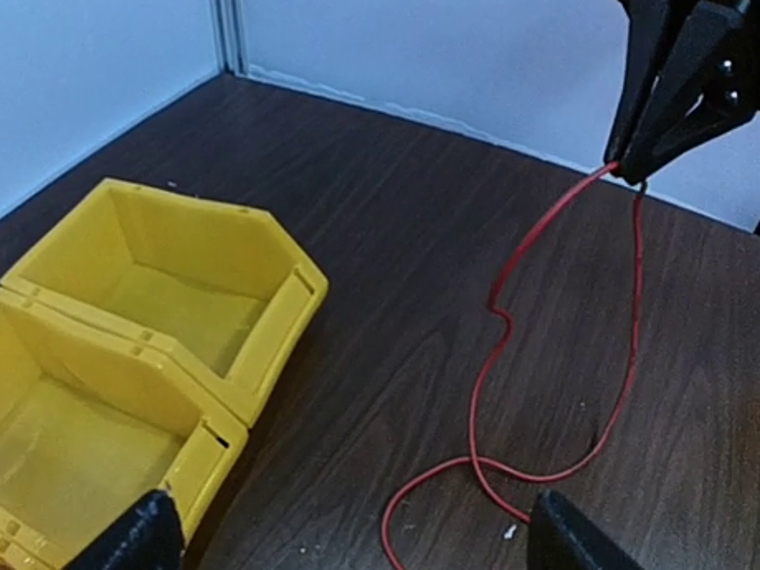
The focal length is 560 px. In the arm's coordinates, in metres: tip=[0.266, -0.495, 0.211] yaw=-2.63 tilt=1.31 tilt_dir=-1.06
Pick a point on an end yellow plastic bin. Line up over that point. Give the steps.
End yellow plastic bin: pixel (204, 281)
Spot straight below the gripper: below the image
Offset right in the image ~ -0.114 m
Offset up in the image ~ 0.256 m
Image right, in the arm's axes = (cos(yaw), sin(yaw)) = (cos(-2.63), sin(-2.63)) = (-0.872, -0.490)
Image up, in the arm's axes = (-sin(yaw), cos(yaw)) = (0.490, -0.872)
Move = offset right * image right + offset up * image up = -0.114 * (-0.872, -0.490) + 0.256 * (0.490, -0.872) = (0.225, -0.167) m
Target = tip + move = (0.266, -0.495) + (0.225, -0.167) = (0.491, -0.662) m
Distance to move = sqrt(0.225**2 + (-0.167)**2) = 0.280 m
Lined up already (within 0.02 m)? 0.280 >= 0.02, so no
